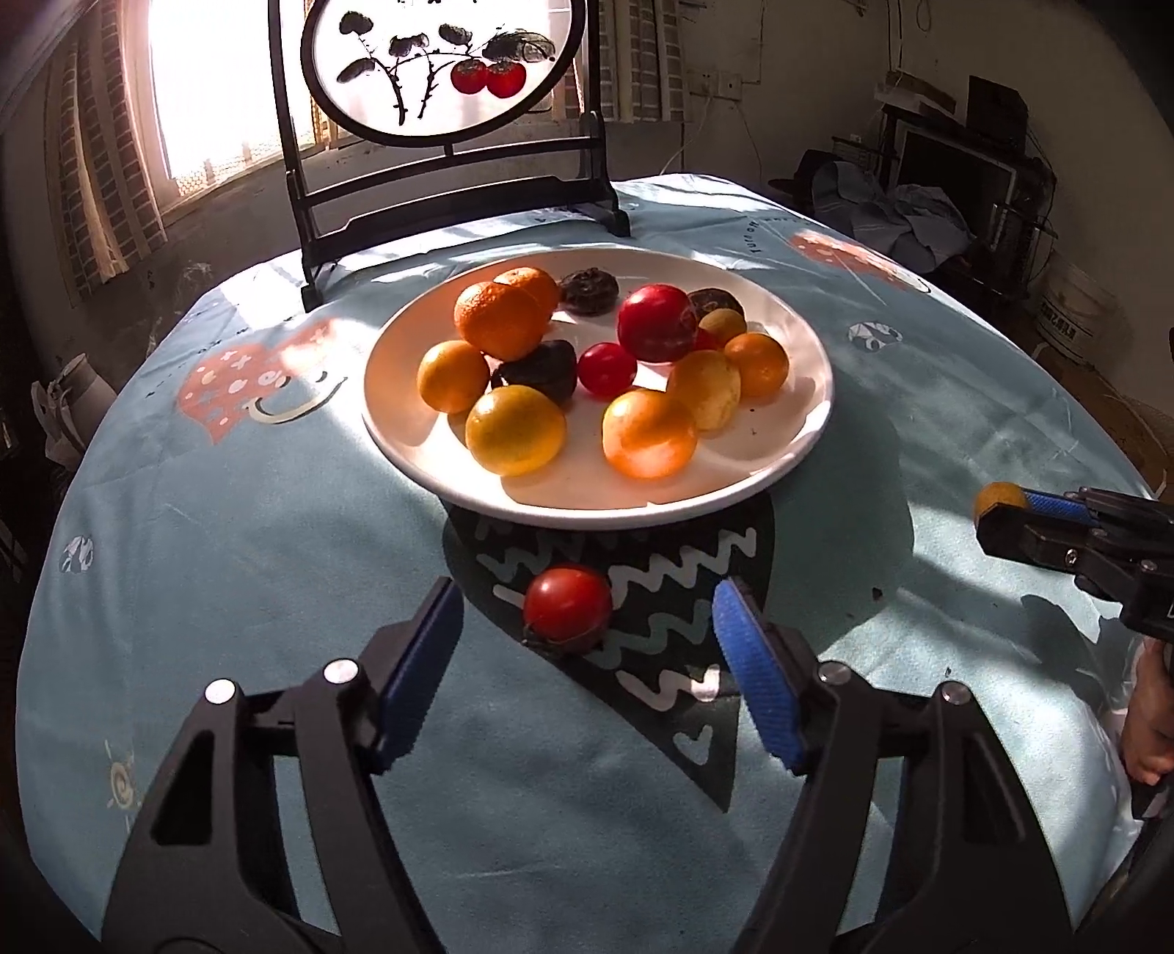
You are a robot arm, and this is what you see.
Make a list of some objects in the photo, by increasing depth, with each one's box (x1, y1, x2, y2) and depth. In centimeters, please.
- red tomato: [522, 566, 612, 652], 13.8 cm
- orange fruit: [602, 389, 698, 479], 17.1 cm
- orange fruit: [465, 385, 566, 476], 17.5 cm
- white plate: [364, 246, 834, 530], 19.1 cm
- orange fruit: [666, 350, 740, 432], 19.6 cm
- red tomato: [617, 284, 698, 363], 19.8 cm
- orange fruit: [453, 282, 549, 361], 19.9 cm
- orange fruit: [417, 341, 490, 414], 20.3 cm
- dark dried fruit: [491, 340, 577, 405], 21.0 cm
- orange fruit: [723, 332, 790, 401], 21.1 cm
- red tomato: [577, 342, 638, 400], 22.1 cm
- orange fruit: [493, 266, 561, 320], 26.2 cm
- dark dried fruit: [689, 288, 745, 318], 26.6 cm
- dark dried fruit: [560, 268, 619, 317], 29.0 cm
- gray cloth: [812, 161, 974, 274], 76.8 cm

